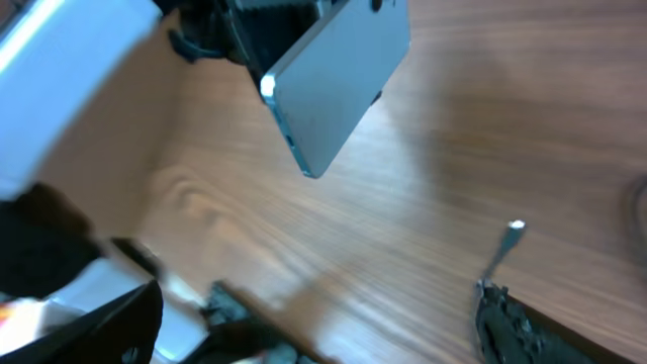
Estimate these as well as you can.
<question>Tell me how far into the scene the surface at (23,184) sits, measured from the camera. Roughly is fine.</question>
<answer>24 cm.</answer>
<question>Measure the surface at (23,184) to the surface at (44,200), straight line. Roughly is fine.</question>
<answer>4 cm.</answer>
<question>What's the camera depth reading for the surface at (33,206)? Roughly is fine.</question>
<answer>25 cm.</answer>
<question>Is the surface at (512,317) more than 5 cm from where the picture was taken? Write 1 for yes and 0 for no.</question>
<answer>1</answer>
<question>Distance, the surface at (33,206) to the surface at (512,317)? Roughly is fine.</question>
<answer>32 cm.</answer>
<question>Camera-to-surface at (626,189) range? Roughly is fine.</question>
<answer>31 cm.</answer>
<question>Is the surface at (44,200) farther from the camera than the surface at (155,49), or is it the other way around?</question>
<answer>The surface at (155,49).</answer>
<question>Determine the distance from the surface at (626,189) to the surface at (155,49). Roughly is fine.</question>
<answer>96 cm.</answer>
